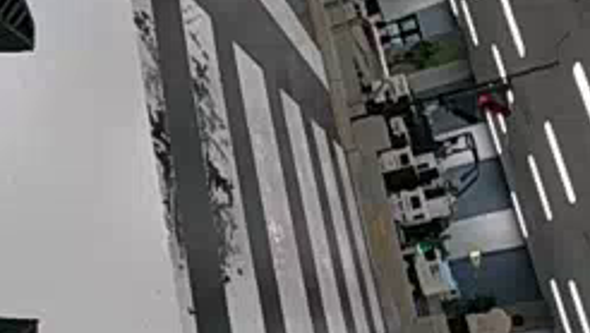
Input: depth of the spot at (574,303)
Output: 32.6ft.
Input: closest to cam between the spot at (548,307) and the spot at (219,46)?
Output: The spot at (219,46).
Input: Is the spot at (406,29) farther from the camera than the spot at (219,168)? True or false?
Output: True.
